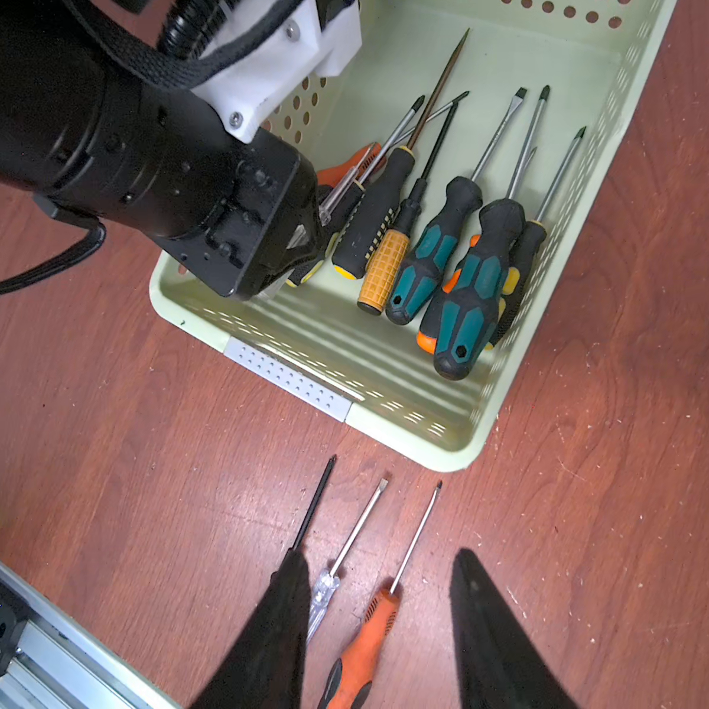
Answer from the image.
Find: distance between gripper tips and the long-shafted screwdriver at column 373, row 217. Measure in metres. Answer in JSON. Answer: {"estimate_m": 0.229}
